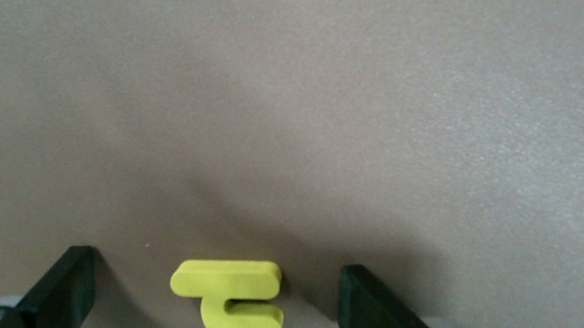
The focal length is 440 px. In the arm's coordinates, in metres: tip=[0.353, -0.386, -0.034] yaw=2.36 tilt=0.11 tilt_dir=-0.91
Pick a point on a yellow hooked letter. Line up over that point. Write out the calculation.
Yellow hooked letter: pixel (229, 300)
Spot straight below the gripper: (222, 271)
Error right in the picture ≈ 0.008 m
Error up in the picture ≈ 0.005 m (as if seen from straight overhead; perspective puts the point's pixel below the landing spot)
Picture right, in the arm's axes = (cos(yaw), sin(yaw)) = (cos(2.36), sin(2.36)) = (-0.710, 0.704)
Picture up, in the arm's axes = (-sin(yaw), cos(yaw)) = (-0.704, -0.710)
Move = error right × picture right + error up × picture up = 0.008 × (-0.710, 0.704) + 0.005 × (-0.704, -0.710) = (-0.009, 0.002) m
Target = tip + move = (0.353, -0.386) + (-0.009, 0.002) = (0.344, -0.384) m
Distance to move = √((-0.009)² + 0.002²) = 0.009 m
Lined up to begin with (within 0.02 m)? 0.009 < 0.02, so yes
